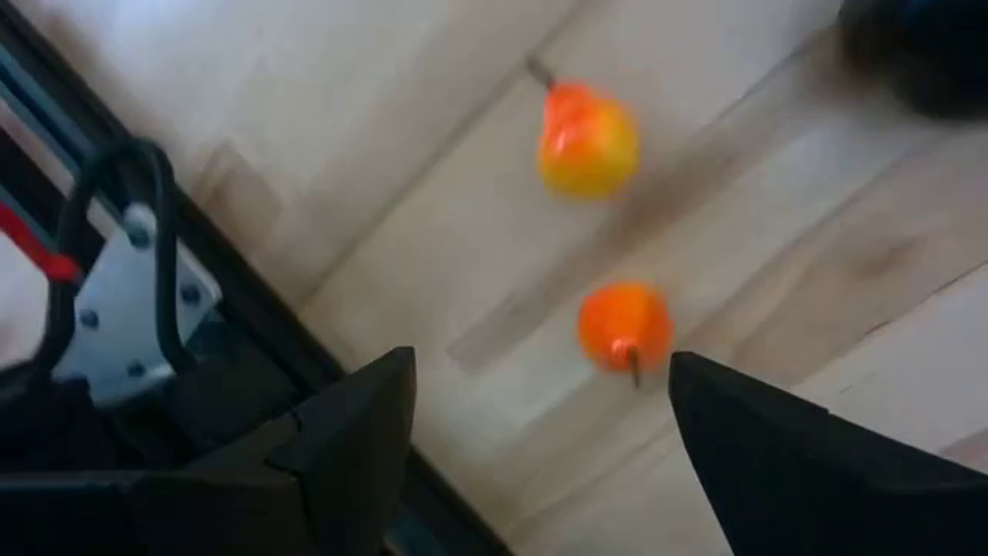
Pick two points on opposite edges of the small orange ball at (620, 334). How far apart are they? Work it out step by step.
Real size ≈ 3.2 cm
Endpoints: (603, 369), (645, 285)
Size in the image = sqrt((645 - 603)^2 + (369 - 285)^2) = 94 px
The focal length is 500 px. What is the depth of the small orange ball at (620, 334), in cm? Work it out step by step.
Distance from the camera = focal length * real size / size in the image = 500 * 3.2 / 94 = 17.0 cm
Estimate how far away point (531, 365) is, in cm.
19.4
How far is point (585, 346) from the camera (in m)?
0.167
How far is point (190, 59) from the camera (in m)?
0.198
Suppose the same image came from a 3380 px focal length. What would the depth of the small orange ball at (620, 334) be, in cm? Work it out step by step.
Distance from the camera = focal length * real size / size in the image = 3380 * 3.2 / 94 = 115.1 cm
